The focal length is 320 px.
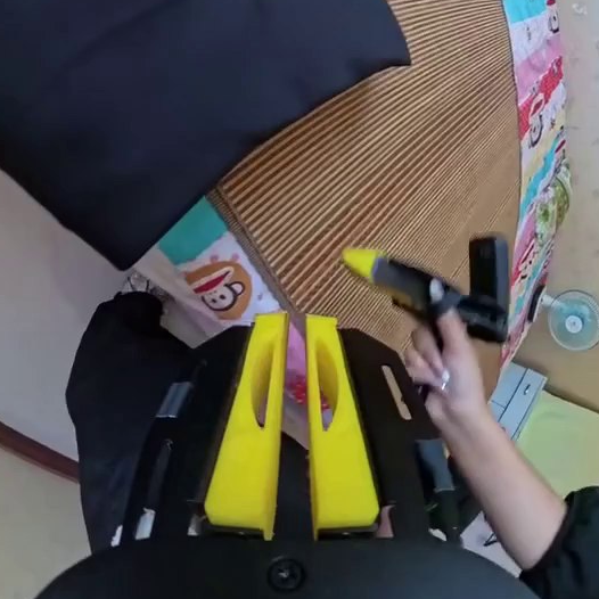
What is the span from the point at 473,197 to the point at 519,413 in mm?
2623

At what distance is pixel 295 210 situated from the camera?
361 millimetres

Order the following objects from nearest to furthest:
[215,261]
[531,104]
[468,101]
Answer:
1. [215,261]
2. [468,101]
3. [531,104]

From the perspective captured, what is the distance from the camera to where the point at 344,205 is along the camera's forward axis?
1.347 ft

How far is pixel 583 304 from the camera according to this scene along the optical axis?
1527mm

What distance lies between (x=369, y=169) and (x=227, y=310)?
0.268 metres

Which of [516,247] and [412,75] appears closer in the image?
[412,75]

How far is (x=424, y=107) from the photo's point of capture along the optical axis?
44.8 cm

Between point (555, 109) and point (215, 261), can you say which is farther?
point (555, 109)

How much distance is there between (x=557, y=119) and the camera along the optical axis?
1.053 m

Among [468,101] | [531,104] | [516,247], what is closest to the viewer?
[468,101]

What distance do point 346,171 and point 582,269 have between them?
7.262 feet

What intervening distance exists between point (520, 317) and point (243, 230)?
1919mm

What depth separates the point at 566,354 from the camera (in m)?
2.155

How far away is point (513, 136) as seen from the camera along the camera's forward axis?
0.742 metres

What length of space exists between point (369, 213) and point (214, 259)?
0.240 metres

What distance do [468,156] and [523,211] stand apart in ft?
2.234

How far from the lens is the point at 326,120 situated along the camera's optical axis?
1.116 ft

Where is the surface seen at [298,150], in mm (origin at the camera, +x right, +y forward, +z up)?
(-1, 335, 164)

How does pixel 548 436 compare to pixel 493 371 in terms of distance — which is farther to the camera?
pixel 548 436

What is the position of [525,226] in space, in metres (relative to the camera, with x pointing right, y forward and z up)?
(0.972, 1.166, 0.335)

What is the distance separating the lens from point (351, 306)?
0.501 meters

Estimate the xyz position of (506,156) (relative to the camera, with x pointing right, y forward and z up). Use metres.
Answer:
(0.578, 0.748, 0.414)
